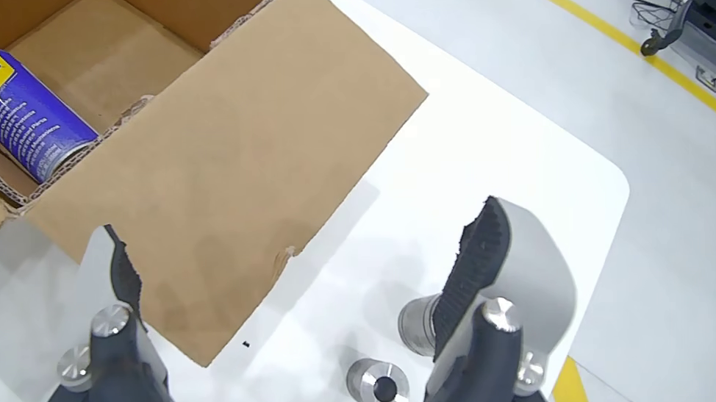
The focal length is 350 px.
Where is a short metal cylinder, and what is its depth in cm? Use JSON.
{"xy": [415, 320], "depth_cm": 28.7}
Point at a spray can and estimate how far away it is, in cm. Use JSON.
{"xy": [30, 121], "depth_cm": 28.0}
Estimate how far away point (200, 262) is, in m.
0.184
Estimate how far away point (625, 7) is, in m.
1.538
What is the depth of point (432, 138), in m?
0.393
